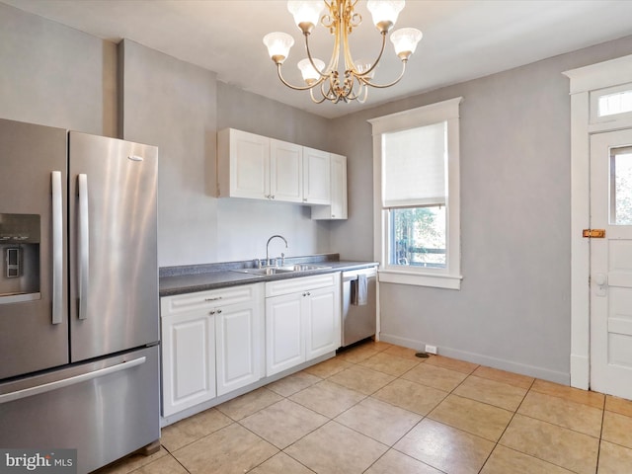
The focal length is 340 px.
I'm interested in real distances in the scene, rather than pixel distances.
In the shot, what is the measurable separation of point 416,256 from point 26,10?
381cm

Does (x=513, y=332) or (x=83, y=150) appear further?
(x=513, y=332)

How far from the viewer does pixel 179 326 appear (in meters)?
2.26

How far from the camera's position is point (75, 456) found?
66.7 inches

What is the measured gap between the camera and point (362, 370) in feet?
10.4

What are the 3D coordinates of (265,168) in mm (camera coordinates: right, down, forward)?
(-499, -673, 3295)

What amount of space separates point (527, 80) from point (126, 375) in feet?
12.6

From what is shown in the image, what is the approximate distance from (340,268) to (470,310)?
1.36 m

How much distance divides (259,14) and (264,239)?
211 centimetres

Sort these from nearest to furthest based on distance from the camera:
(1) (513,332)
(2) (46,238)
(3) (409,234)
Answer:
(2) (46,238)
(1) (513,332)
(3) (409,234)

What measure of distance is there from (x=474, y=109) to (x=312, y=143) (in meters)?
1.88

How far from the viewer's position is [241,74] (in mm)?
3168

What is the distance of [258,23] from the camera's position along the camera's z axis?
2.38 metres

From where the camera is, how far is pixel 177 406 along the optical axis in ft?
7.37

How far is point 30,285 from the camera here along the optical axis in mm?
1637

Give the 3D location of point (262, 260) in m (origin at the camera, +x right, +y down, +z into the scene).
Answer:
(-0.58, 0.25, 3.65)

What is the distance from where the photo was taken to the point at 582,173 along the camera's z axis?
274 cm

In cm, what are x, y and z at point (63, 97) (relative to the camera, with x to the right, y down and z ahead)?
(-179, -99, 238)

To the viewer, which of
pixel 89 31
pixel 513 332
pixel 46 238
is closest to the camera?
pixel 46 238

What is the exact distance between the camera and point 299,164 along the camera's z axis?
366 centimetres

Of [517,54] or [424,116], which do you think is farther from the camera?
[424,116]

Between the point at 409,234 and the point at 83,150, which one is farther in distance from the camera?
the point at 409,234

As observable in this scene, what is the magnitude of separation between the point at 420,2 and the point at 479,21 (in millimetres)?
527
